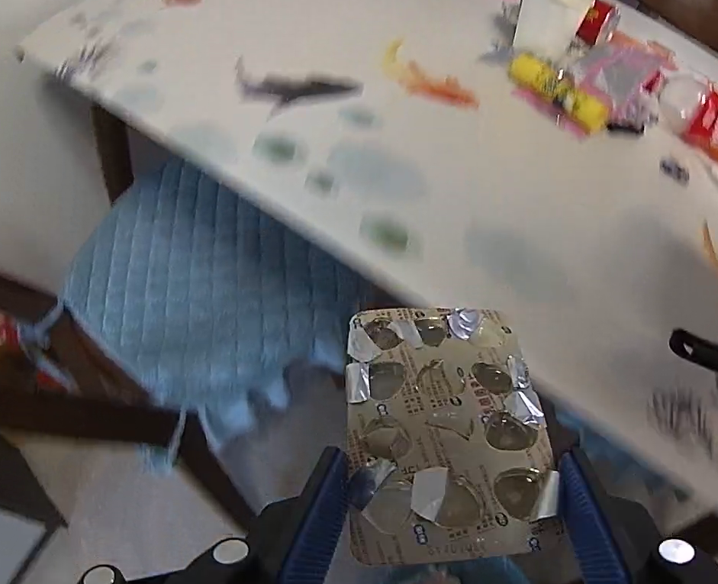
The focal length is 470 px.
Camera distance of the surface at (416, 289)? 25.2 centimeters
Camera distance of the wrappers @ (613, 81)? 37.3 centimeters
Camera distance of the surface at (465, 122)? 34.4 centimeters
